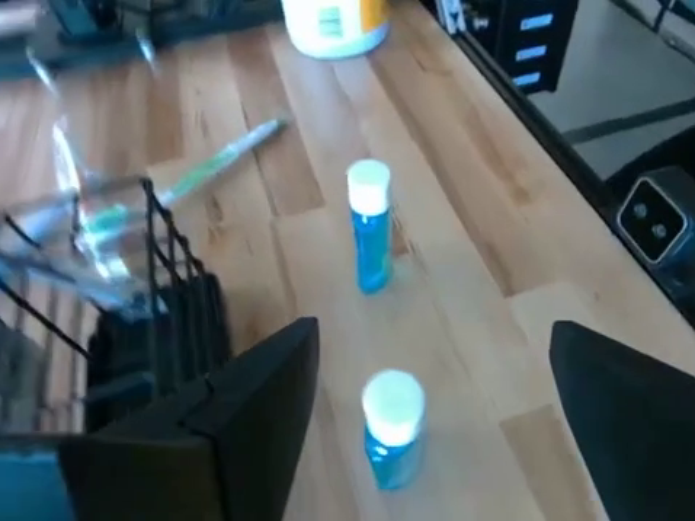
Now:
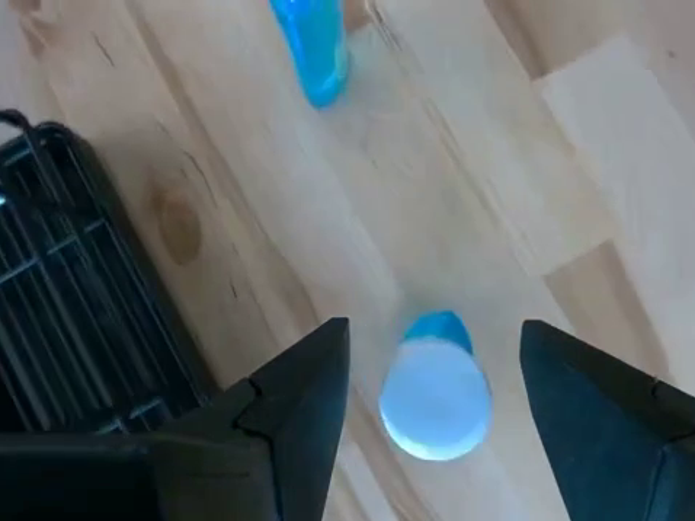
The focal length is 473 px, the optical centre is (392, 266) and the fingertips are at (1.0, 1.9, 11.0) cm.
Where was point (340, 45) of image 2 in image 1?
[387, 256]
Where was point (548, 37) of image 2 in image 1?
[518, 275]
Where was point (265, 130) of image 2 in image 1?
[330, 301]
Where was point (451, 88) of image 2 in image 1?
[451, 295]
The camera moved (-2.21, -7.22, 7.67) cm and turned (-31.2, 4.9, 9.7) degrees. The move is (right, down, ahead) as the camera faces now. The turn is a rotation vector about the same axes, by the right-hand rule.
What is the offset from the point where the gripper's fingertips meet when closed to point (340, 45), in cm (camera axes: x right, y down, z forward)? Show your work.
Match in image 1: (387, 256)
Lens distortion: small
Without the rotation = (387, 256) rotated by (31.2, -4.9, -9.7) degrees = (314, -29)
Parallax in y = -29 - 45 = -74 px
Pixels from centre = -29 - 266 = -295 px
Depth = (focal length · move down - pixels from centre · move ahead) / parallax = (473 · (-7.22) - (-295) · 7.67) / (-74) = (-3415.06 - (-2262.65)) / (-74) = -1152.41 / (-74) = 15.6 cm
Right of the camera = (x - centre x) · depth / focal length = (340 - 392) · 15.6 / 473 = -1.7 cm
Down from the camera = (y - centre y) · depth / focal length = (45 - 266) · 15.6 / 473 = -7.3 cm
Offset = (right, down, depth) - fingertips = (-1.7, -7.3, 15.6) - (1.0, 1.9, 11.0) = (-2.7, -9.2, 4.6) cm
If I closed now, would that point be between the fingertips? no
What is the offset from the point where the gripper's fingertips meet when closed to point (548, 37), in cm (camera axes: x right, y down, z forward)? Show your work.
Match in image 1: (518, 275)
Lens distortion: small
Without the rotation = (518, 275) rotated by (31.2, -4.9, -9.7) degrees = (467, -27)
Parallax in x = 467 - 548 = -81 px
Pixels from centre = 467 - 392 = 75 px
Depth = (focal length · move right - pixels from centre · move ahead) / parallax = (473 · (-2.21) - 75 · 7.67) / (-81) = (-1045.33 - 575.25) / (-81) = -1620.58 / (-81) = 20.0 cm
Right of the camera ≈ 6.7 cm
Down from the camera ≈ -9.8 cm
Offset = (right, down, depth) - fingertips = (6.7, -9.8, 20.0) - (1.0, 1.9, 11.0) = (5.7, -11.7, 9.0) cm
If I closed now, would that point be between the fingertips? no
